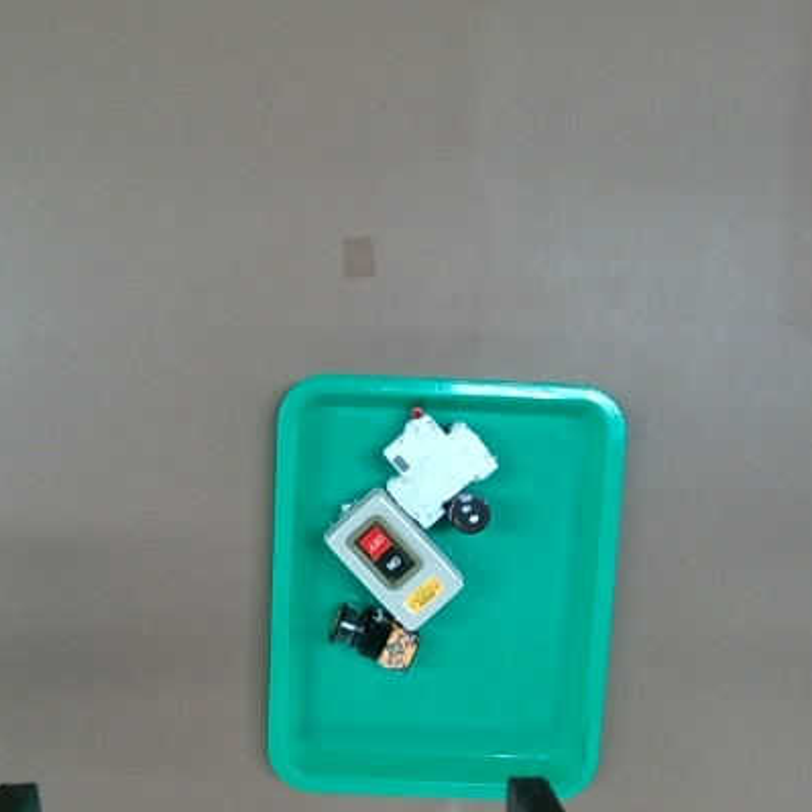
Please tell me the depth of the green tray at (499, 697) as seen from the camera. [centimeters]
64.3
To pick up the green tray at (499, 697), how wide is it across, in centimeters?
26.0
